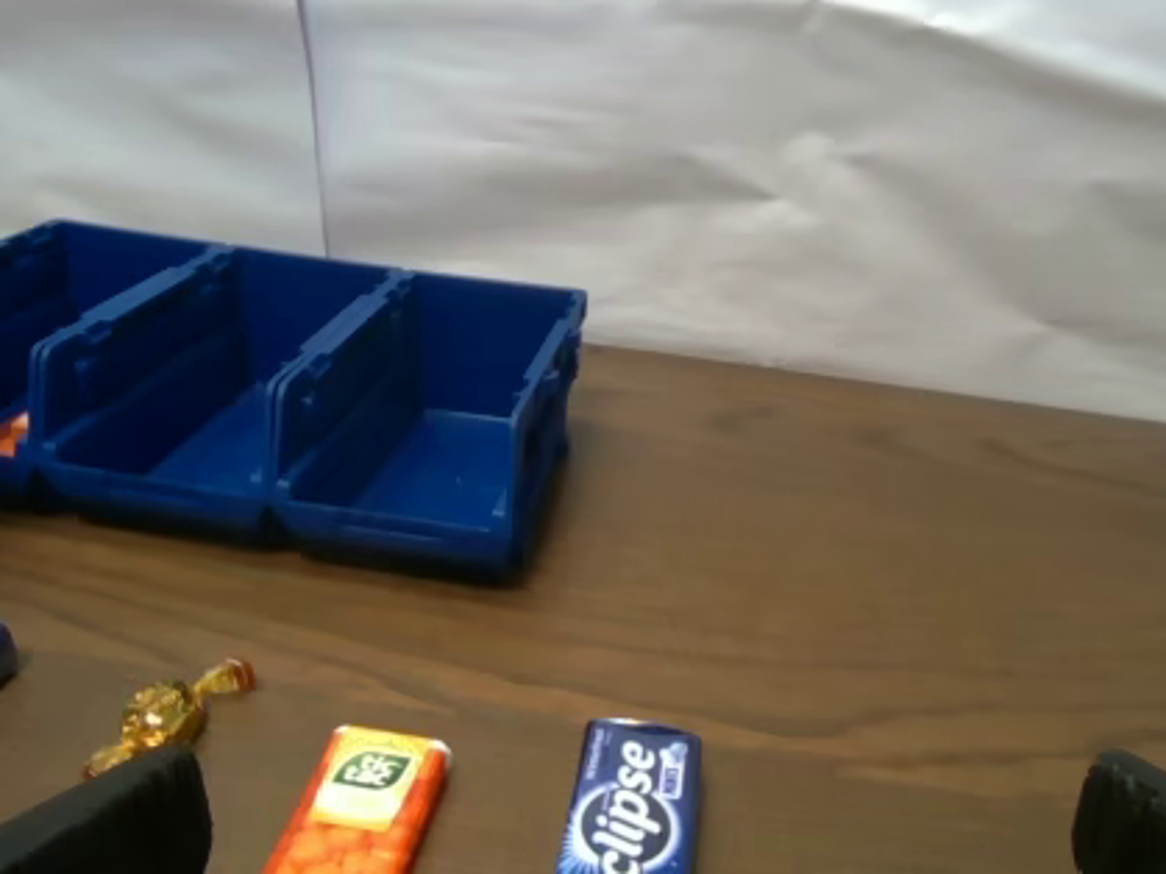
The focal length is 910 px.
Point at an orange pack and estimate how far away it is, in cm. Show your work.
Location: (343, 853)
Endpoints: (295, 811), (412, 858)
Size in pixels = sqrt((412 - 295)**2 + (858 - 811)**2) = 126 px
Physical size ~ 3.7 cm
Distance from the camera = focal length * physical size / size in pixels = 910 * 3.7 / 126 = 26.7 cm
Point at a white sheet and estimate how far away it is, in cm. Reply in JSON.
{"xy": [1142, 187], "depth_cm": 53.4}
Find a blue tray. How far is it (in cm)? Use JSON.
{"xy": [282, 404], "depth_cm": 36.0}
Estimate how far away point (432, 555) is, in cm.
37.2
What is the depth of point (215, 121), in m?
0.58
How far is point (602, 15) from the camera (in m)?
0.52
